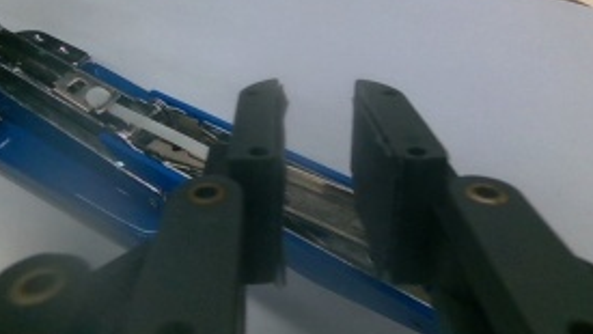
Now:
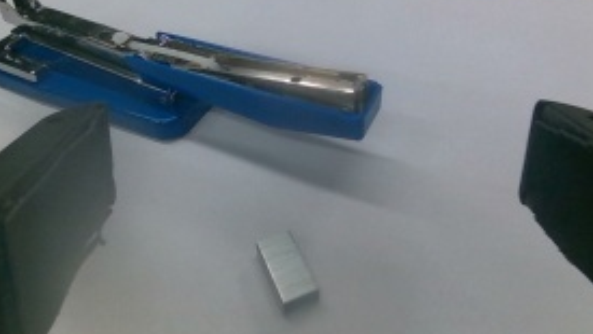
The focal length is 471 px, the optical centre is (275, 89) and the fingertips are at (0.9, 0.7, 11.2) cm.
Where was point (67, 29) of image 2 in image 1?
[28, 71]
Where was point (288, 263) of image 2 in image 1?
out of view
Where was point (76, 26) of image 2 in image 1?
[41, 67]
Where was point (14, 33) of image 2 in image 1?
out of view
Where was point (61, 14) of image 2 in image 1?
[23, 42]
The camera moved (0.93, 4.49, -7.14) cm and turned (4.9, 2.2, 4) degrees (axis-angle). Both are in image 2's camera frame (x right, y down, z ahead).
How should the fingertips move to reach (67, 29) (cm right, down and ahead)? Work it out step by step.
Same point in image 1: (28, 71)
Lens distortion: small
With the camera's turn undone = (28, 71) rotated by (-4.9, -2.2, -4) degrees = (5, 130)
Parallax in y = 130 − 29 = 101 px
Pixels from centre = 130 − 89 = 41 px
Depth = (focal length × move down − pixels from centre × move ahead) / parallax = (471 × 4.49 − 41 × (-7.14)) / 101 = (2114.79 − (-292.74)) / 101 = 2407.53 / 101 = 23.8 cm
Right of the camera = (x − centre x) × depth / focal length = (67 − 275) × 23.8 / 471 = -10.5 cm
Down from the camera = (y − centre y) × depth / focal length = (29 − 89) × 23.8 / 471 = -3.0 cm
Offset = (right, down, depth) − fingertips = (-10.5, -3.0, 23.8) − (0.9, 0.7, 11.2) = (-11.4, -3.7, 12.6) cm
Between the fingers? no
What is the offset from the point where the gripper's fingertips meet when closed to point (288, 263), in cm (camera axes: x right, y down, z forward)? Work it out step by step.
Same point in image 1: out of view, so can't triangulate
Estimated depth ≈ 15.4 cm
Right of the camera = (x − centre x) × depth / focal length = (288 − 275) × 15.4 / 471 = 0.4 cm
Down from the camera = (y − centre y) × depth / focal length = (263 − 89) × 15.4 / 471 = 5.7 cm
Offset = (right, down, depth) − fingertips = (0.4, 5.7, 15.4) − (0.9, 0.7, 11.2) = (-0.5, 5.0, 4.2) cm
Between the fingers? no
